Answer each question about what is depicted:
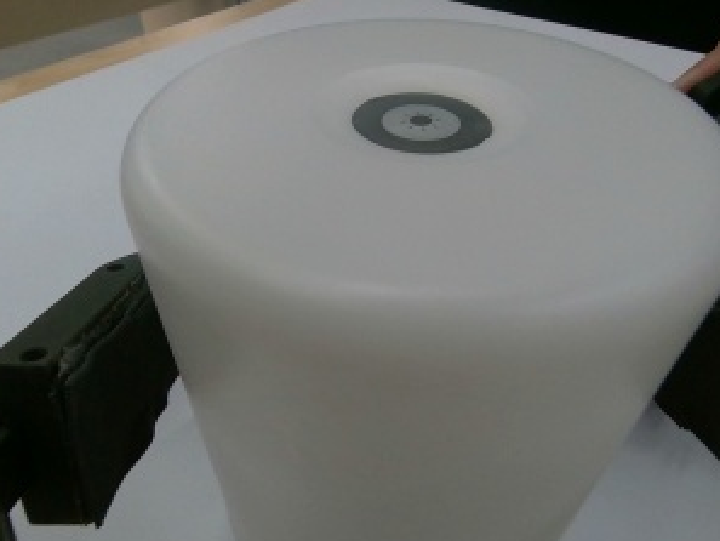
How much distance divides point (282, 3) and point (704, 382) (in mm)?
580

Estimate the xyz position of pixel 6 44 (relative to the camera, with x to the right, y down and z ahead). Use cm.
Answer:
(-95.8, -61.1, 139.4)

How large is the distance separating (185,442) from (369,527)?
119 millimetres

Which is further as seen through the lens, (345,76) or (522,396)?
(345,76)

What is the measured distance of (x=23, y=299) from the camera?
214 mm

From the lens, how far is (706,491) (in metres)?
0.16

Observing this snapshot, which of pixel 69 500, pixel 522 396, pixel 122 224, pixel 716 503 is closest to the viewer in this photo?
pixel 522 396

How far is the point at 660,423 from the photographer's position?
17.4cm

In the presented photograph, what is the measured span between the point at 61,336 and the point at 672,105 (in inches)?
3.37

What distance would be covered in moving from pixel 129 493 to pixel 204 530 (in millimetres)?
27

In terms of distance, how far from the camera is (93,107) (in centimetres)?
34.0

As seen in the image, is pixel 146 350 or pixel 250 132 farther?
pixel 146 350

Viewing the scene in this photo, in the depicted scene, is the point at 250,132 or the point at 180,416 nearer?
the point at 250,132

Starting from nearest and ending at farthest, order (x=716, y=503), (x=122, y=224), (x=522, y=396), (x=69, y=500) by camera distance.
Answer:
1. (x=522, y=396)
2. (x=69, y=500)
3. (x=716, y=503)
4. (x=122, y=224)

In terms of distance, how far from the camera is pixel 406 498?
6.1cm

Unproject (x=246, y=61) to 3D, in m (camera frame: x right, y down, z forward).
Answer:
(-0.017, -0.030, 0.076)

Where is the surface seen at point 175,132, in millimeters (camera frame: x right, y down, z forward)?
(-22, -17, 62)

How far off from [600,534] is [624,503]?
0.01 metres

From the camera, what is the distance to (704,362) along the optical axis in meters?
0.08

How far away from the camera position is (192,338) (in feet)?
0.19

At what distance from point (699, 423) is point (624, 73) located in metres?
0.05

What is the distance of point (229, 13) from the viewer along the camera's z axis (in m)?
0.53

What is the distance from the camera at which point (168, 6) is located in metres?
1.93
